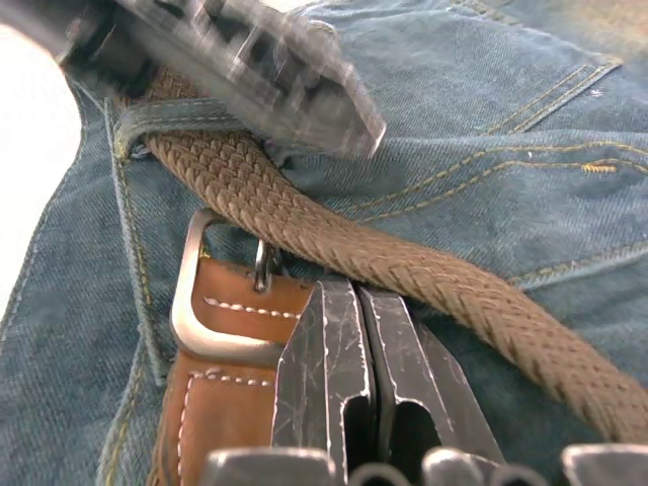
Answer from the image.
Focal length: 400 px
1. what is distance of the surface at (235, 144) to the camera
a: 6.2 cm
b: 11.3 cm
b: 11.3 cm
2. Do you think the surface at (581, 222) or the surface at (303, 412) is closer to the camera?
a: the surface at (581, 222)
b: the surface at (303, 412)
b: the surface at (303, 412)
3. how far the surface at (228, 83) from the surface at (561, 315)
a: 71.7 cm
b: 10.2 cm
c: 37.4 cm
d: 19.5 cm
b: 10.2 cm
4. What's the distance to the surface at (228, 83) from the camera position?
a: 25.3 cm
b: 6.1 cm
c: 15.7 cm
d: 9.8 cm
d: 9.8 cm
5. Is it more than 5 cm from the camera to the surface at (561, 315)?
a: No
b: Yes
b: Yes
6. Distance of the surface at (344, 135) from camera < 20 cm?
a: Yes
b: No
a: Yes
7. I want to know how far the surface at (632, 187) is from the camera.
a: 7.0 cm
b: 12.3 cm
b: 12.3 cm
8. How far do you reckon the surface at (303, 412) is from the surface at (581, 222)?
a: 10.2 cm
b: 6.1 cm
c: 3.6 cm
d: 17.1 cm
a: 10.2 cm
